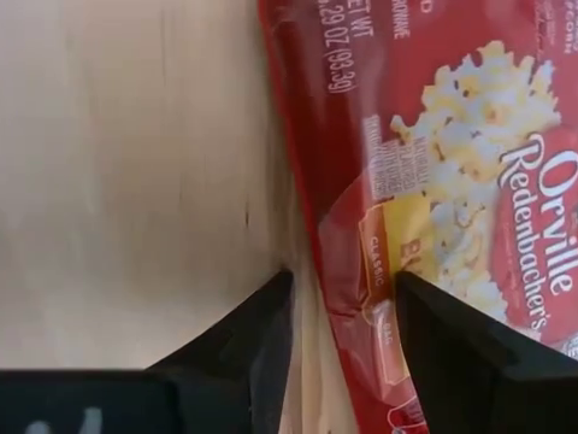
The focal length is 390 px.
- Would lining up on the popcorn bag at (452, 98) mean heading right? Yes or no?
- Yes
